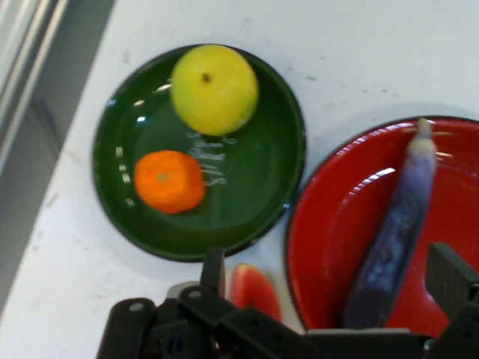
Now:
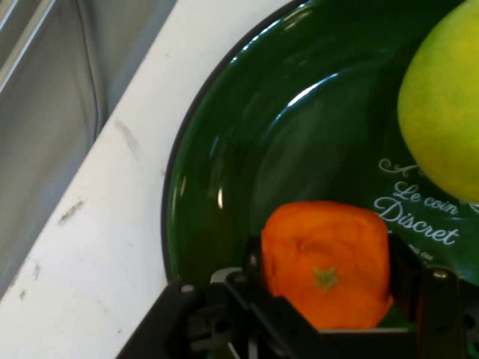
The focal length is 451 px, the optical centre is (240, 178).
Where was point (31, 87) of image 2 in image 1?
[19, 167]
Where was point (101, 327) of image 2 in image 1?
[77, 250]
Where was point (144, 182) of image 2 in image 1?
[85, 175]
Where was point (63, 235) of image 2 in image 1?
[50, 213]
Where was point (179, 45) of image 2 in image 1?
[90, 108]
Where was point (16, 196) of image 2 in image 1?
[20, 246]
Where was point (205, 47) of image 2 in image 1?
[102, 106]
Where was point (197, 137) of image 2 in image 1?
[102, 143]
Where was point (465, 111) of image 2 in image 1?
[183, 97]
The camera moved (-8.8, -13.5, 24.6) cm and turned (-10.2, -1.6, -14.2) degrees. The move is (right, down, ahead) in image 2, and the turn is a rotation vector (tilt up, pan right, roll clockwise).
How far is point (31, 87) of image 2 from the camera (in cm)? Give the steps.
Same point in image 1: (19, 167)
Lens distortion: small
Without the rotation = (19, 167) rotated by (10.2, 1.6, 14.2) degrees = (47, 33)
Disparity in y = 33 − 87 = -54 px
Pixels from centre = 33 − 178 = -145 px
Depth = (focal length × move down − pixels from centre × move ahead) ÷ disparity = (451 × (-13.5) − (-145) × 24.6) ÷ (-54) = (-6088.5 − (-3567)) ÷ (-54) = -2521.5 ÷ (-54) = 46.7 cm
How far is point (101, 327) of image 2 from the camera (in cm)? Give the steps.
Same point in image 1: (77, 250)
Lens distortion: small
Without the rotation = (77, 250) rotated by (10.2, 1.6, 14.2) degrees = (89, 130)
Disparity in y = 130 − 327 = -197 px
Pixels from centre = 130 − 178 = -48 px
Depth = (focal length × move down − pixels from centre × move ahead) ÷ disparity = (451 × (-13.5) − (-48) × 24.6) ÷ (-197) = (-6088.5 − (-1180.8)) ÷ (-197) = -4907.7 ÷ (-197) = 24.9 cm
